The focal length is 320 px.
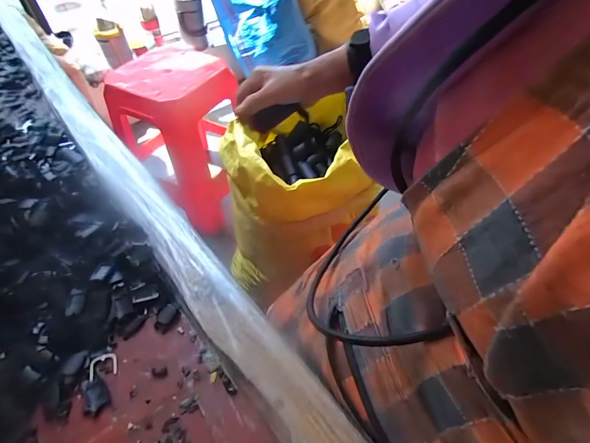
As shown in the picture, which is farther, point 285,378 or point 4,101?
point 4,101

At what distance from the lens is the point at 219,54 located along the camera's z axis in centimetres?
188.5

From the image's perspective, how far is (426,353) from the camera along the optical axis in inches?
7.24

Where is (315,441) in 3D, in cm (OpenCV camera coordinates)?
(1.3, 13.7, 20.3)

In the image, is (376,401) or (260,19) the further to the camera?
(260,19)

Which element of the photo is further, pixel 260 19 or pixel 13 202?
pixel 260 19

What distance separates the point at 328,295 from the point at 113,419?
0.582ft

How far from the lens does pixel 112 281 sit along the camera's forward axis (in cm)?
27.4

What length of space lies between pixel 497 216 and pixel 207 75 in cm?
106.2

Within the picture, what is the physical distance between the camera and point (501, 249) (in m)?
0.113

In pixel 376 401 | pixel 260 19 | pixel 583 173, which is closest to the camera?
pixel 583 173

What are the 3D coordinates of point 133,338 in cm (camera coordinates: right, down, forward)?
(-12.9, 9.4, 26.0)

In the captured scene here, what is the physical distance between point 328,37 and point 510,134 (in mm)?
2126

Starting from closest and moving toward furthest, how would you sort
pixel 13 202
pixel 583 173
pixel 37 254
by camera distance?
pixel 583 173
pixel 37 254
pixel 13 202

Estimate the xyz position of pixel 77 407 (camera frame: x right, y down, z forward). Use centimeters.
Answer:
(-15.3, 13.0, 22.8)

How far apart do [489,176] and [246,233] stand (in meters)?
0.683

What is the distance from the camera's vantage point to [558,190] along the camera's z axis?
98 millimetres

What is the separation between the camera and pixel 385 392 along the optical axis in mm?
201

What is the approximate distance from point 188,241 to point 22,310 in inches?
5.47

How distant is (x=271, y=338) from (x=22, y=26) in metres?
0.800

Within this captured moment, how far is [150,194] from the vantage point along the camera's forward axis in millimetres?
342

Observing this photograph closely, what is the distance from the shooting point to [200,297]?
26.6cm

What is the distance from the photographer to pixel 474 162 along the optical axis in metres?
0.123
